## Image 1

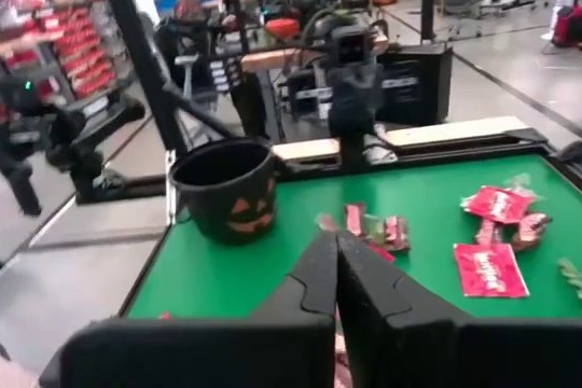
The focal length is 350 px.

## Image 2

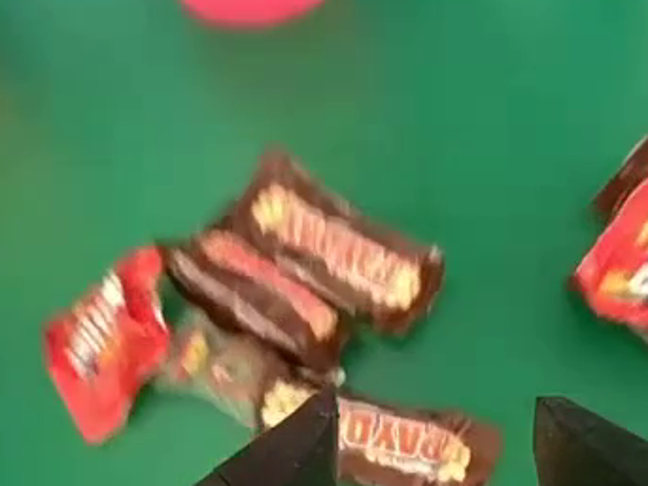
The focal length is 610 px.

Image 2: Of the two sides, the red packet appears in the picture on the left.
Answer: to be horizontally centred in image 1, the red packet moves left.
